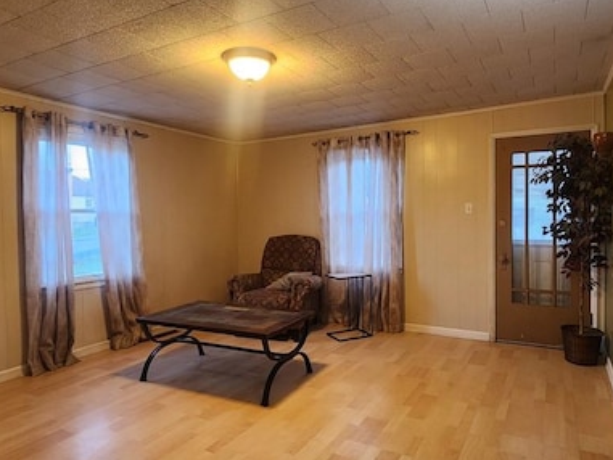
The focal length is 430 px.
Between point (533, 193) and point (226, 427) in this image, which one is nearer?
point (226, 427)

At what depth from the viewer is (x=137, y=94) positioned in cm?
374

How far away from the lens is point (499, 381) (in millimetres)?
3183

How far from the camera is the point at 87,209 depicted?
4.29 meters

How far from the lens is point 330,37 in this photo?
8.38ft

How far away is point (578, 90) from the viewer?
11.8 feet

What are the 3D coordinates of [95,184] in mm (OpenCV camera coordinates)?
(-2000, -441, 4274)

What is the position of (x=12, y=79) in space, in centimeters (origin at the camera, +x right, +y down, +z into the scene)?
(-222, -114, 343)

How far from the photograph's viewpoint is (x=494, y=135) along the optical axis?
4146mm

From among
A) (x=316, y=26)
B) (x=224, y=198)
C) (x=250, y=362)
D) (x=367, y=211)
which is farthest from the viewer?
(x=224, y=198)

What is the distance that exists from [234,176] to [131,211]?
1.74 metres

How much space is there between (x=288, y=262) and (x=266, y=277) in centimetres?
33

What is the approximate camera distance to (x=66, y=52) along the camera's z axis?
9.36 ft

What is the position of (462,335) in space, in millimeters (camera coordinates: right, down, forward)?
(1661, 1113, 4375)

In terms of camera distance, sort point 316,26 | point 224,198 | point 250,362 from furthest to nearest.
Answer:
point 224,198
point 250,362
point 316,26

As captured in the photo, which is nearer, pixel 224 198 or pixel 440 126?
pixel 440 126

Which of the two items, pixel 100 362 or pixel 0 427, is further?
pixel 100 362

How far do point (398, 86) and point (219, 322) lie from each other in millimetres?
2370

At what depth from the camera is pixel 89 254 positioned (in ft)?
14.2

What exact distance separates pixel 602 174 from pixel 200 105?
11.5ft

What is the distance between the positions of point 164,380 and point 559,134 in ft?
13.4

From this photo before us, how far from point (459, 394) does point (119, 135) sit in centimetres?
392

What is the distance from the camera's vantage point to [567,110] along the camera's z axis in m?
3.78
